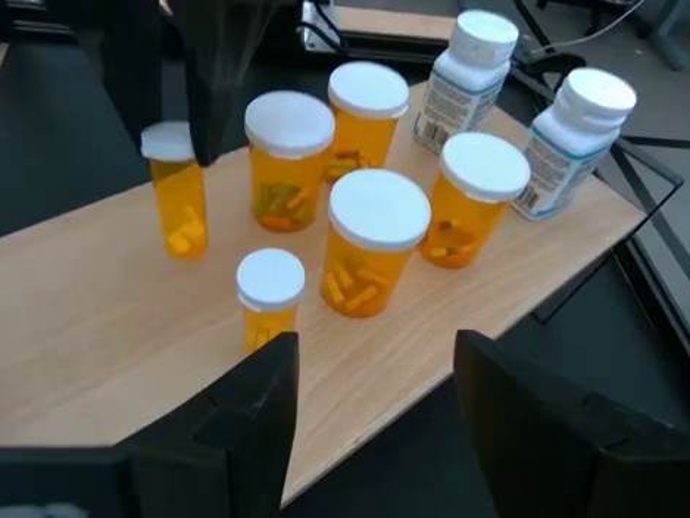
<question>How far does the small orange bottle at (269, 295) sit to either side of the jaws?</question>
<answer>Close to 33 millimetres to the left.</answer>
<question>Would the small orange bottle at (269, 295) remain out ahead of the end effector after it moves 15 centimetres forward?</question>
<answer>no</answer>
